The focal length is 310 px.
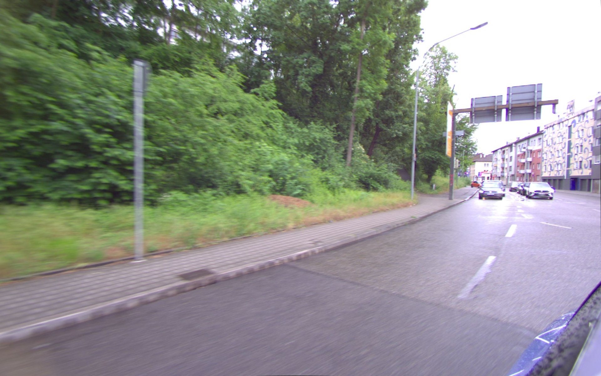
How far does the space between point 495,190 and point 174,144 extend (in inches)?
1048

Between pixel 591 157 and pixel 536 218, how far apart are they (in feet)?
192

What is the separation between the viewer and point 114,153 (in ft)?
21.7

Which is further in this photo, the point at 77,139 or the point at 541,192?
the point at 541,192

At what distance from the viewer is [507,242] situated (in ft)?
25.2

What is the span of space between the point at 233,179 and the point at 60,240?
6181mm

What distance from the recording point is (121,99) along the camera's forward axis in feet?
25.5

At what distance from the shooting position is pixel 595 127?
52787 mm

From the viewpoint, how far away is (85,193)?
6.83 meters

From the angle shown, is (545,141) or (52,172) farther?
(545,141)

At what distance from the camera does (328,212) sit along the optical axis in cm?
1021

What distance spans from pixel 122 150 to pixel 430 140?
31.9 meters

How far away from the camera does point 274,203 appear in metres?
10.3

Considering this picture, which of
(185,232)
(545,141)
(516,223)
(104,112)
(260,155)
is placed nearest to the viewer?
(185,232)

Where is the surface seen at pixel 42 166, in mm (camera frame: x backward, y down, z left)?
(-7233, -394, 5912)

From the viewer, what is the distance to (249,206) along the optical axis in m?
9.39

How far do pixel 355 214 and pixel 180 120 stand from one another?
6601mm

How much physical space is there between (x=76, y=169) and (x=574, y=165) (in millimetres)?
77705

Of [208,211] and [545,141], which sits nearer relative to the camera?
[208,211]

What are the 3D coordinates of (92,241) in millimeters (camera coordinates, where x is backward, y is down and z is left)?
(-5653, 989, 3717)

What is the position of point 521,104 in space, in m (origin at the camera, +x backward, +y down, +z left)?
(-20.73, -5.10, -14.98)

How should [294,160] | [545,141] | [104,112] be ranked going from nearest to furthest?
1. [104,112]
2. [294,160]
3. [545,141]

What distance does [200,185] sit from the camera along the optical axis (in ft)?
34.1
